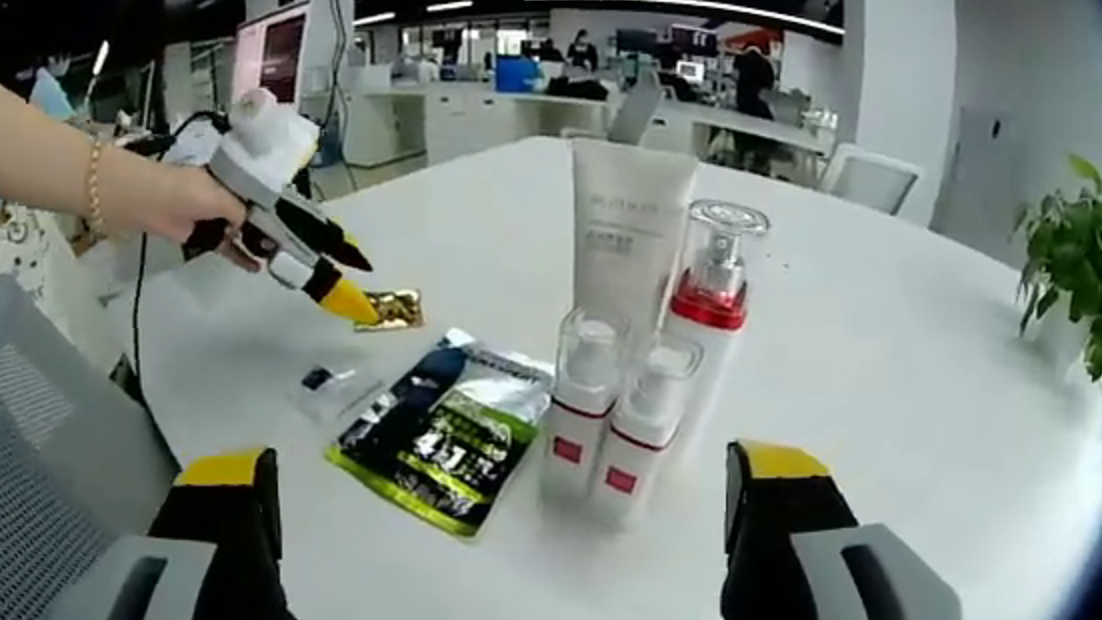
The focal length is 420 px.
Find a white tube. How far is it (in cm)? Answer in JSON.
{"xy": [633, 193], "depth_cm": 18.9}
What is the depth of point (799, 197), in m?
0.795
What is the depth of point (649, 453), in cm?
16.2
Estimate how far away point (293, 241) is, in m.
0.300
